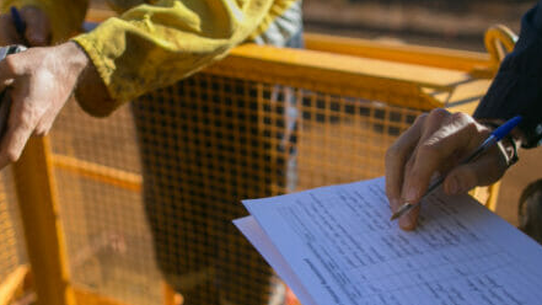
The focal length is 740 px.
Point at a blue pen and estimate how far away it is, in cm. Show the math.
Pixel: (467, 160)
Opposite edges: (391, 220), (520, 117)
Size in the image = sqrt((520 - 391)**2 + (220 - 117)**2) = 165 px
True size ~ 15.6 cm
Distance from the camera = focal length * true size / size in the image = 740 * 15.6 / 165 = 70.0 cm
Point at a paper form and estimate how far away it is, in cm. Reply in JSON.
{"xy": [433, 304], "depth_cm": 55.7}
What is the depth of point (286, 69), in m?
0.958
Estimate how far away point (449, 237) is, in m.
0.636
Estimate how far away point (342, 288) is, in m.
0.570
